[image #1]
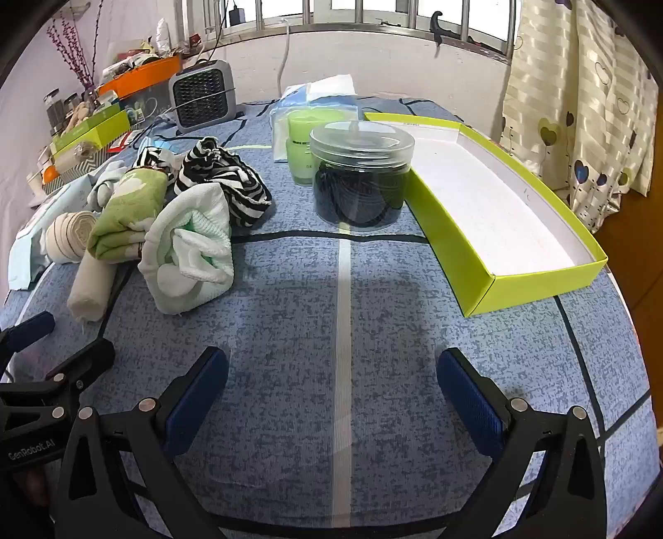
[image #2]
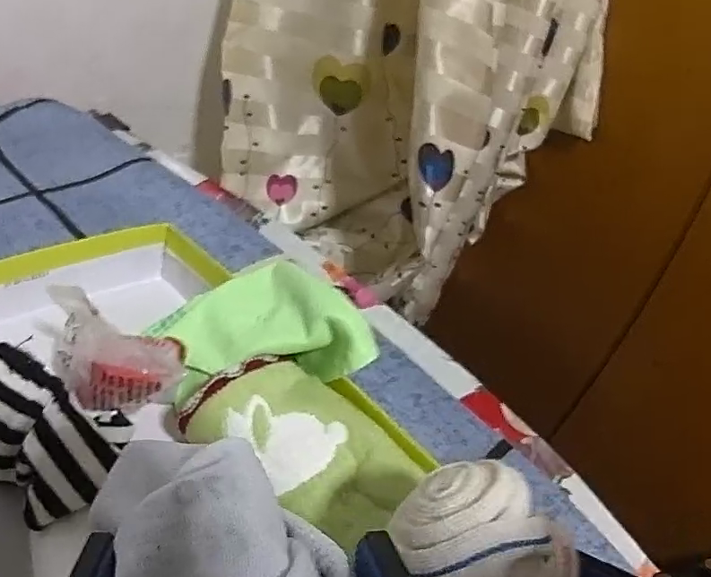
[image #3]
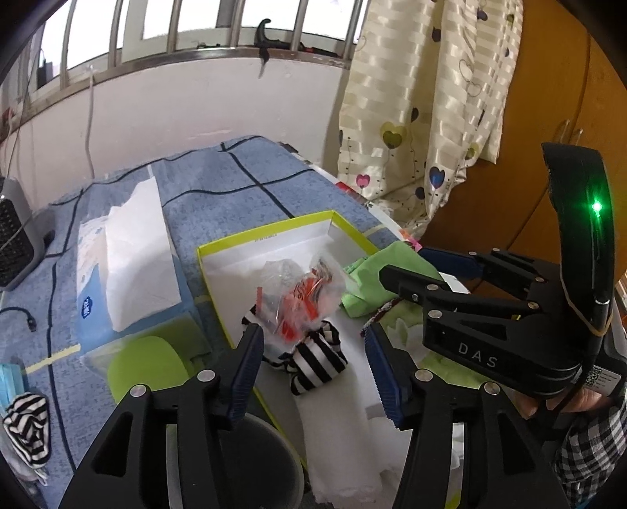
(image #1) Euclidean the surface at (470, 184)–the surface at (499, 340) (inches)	6.7
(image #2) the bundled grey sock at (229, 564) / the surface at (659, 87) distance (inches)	34.7
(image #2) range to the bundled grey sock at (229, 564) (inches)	3.2
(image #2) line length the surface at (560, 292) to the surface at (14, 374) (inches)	34.5
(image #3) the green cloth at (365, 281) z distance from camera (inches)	7.6
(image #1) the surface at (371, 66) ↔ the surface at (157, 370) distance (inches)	29.2
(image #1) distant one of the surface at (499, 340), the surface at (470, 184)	surface at (470, 184)
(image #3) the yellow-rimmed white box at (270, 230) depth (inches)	8.8
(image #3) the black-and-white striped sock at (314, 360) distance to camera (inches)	4.9
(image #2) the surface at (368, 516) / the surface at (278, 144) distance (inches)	22.4
